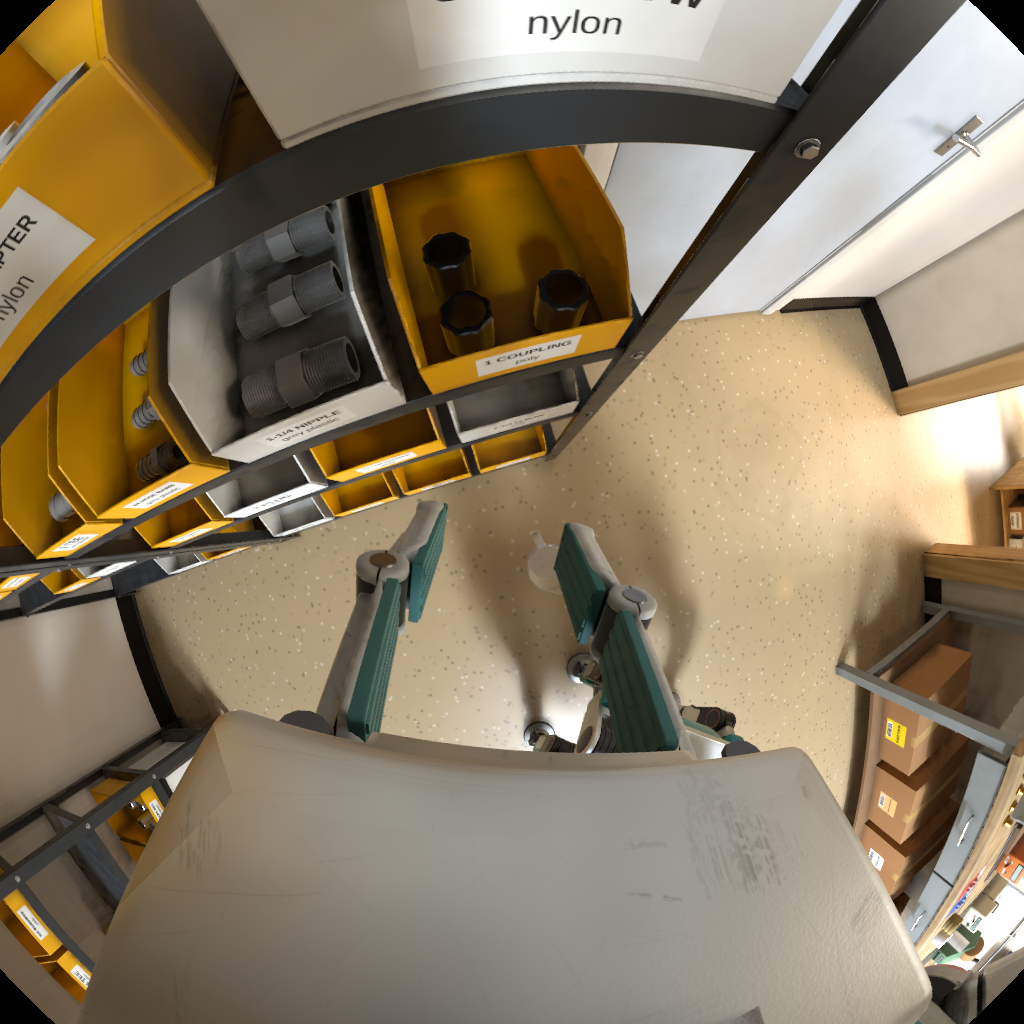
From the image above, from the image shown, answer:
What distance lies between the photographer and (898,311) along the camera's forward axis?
1.00 meters

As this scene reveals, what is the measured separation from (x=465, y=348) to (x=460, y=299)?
0.04 metres

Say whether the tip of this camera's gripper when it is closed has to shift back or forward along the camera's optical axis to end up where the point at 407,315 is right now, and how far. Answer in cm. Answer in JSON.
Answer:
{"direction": "forward", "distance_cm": 10.7}

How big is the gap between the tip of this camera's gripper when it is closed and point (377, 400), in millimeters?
208

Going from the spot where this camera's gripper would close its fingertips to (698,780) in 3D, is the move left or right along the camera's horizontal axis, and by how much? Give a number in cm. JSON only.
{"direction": "right", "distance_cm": 3.0}

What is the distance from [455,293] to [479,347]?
0.05 metres

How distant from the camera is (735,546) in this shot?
1176 mm

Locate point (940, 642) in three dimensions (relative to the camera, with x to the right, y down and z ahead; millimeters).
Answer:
(1783, 543, 989)

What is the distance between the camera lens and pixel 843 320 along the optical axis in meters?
1.19

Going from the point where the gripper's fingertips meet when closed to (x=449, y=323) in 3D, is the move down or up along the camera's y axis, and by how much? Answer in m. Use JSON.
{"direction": "up", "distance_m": 0.159}

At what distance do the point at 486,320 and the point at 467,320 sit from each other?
2.13 inches

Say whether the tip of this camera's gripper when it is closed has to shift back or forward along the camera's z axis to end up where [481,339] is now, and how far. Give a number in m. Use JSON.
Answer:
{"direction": "forward", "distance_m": 0.131}

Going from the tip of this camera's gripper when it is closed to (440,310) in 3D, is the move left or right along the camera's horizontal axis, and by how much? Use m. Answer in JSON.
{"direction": "left", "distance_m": 0.051}

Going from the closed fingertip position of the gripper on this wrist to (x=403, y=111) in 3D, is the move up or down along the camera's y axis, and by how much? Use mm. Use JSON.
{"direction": "up", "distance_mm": 131}

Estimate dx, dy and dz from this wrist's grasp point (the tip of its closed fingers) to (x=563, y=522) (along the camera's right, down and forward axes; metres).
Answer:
(0.150, 0.012, 0.997)

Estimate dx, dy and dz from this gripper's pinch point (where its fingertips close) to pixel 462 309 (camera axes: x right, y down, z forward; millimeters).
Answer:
(-37, -184, 138)

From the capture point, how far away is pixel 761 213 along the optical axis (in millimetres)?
148

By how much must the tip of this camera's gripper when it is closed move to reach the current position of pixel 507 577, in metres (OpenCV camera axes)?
(-0.009, 0.168, 0.994)

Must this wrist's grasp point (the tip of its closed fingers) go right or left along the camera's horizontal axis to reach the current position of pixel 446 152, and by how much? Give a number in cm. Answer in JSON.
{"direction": "left", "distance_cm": 1.7}

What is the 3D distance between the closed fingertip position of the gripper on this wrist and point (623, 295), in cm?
23.5
